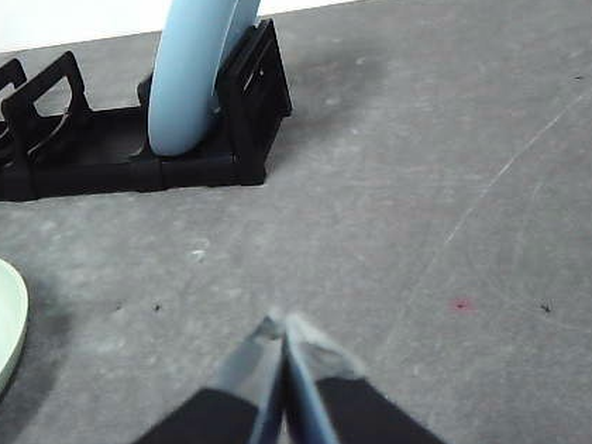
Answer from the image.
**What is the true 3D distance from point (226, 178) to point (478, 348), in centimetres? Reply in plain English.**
The actual distance between point (226, 178) and point (478, 348) is close to 22.0 centimetres.

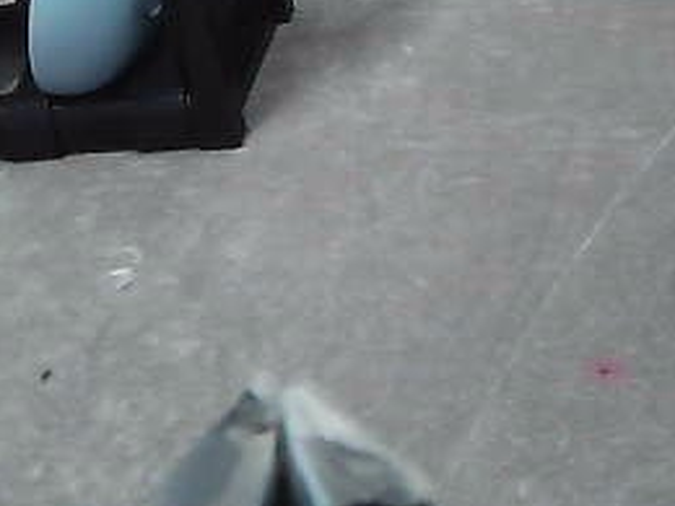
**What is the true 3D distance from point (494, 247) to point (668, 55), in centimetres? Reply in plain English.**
The actual distance between point (494, 247) and point (668, 55) is close to 12.3 centimetres.

